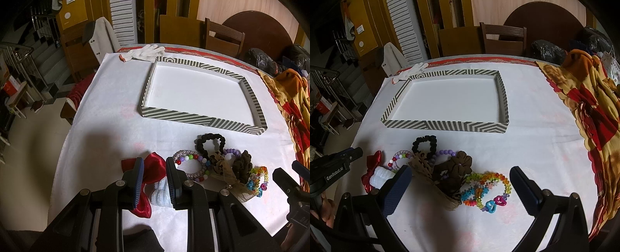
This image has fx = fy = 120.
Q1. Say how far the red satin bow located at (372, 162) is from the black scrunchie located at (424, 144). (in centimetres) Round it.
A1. 14 centimeters

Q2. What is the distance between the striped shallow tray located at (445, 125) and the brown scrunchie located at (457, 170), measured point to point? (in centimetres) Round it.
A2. 10 centimeters

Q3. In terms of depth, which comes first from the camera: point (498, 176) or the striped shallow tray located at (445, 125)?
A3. point (498, 176)

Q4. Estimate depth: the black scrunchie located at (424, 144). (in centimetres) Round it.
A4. 26 centimeters

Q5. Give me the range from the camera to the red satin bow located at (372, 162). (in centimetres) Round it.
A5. 22 centimeters

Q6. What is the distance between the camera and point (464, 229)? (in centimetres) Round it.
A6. 16 centimeters

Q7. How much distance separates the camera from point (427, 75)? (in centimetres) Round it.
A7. 40 centimeters

